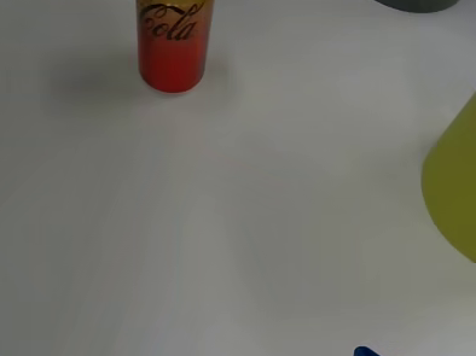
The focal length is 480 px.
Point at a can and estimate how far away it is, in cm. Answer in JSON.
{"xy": [175, 17], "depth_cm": 37.3}
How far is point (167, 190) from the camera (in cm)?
41.7
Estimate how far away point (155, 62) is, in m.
0.423
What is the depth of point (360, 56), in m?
0.501
